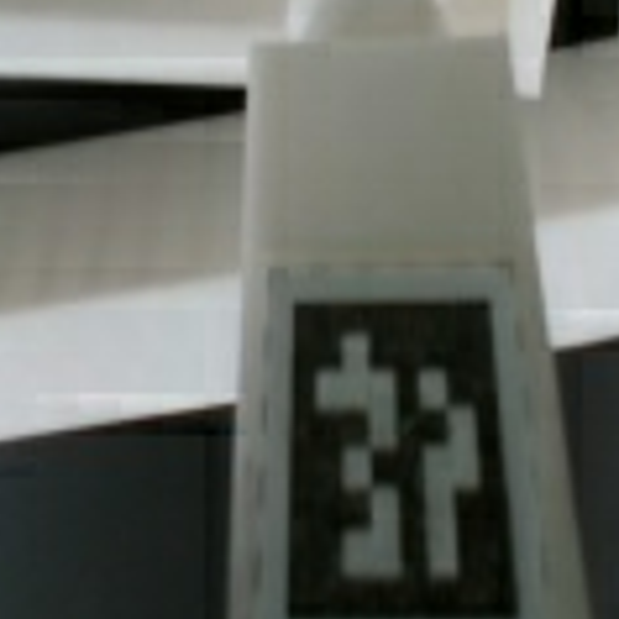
Q: Which of the surface at (170, 165) and the surface at (2, 611) is at the front, depth-wise?
A: surface at (170, 165)
Q: How much further away from here is the surface at (86, 558) than the surface at (13, 49), in cm?
A: 10.7
Q: does the surface at (123, 233) exceed 10cm in distance from the camera
(yes/no)
A: Yes
